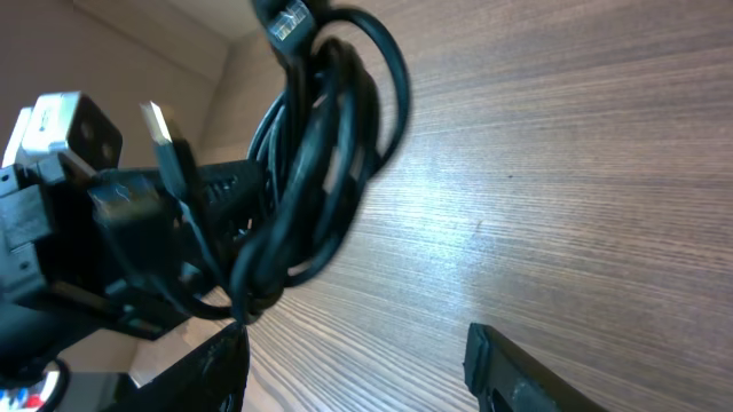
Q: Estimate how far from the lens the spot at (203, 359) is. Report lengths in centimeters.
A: roughly 7.0 centimeters
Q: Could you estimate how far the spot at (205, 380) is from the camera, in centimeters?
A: roughly 6.8 centimeters
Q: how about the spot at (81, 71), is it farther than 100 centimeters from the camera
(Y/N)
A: N
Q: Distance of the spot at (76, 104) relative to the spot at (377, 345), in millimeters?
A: roughly 317 millimeters
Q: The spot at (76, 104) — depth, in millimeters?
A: roughly 209 millimeters
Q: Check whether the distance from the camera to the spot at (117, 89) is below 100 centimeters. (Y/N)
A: Y
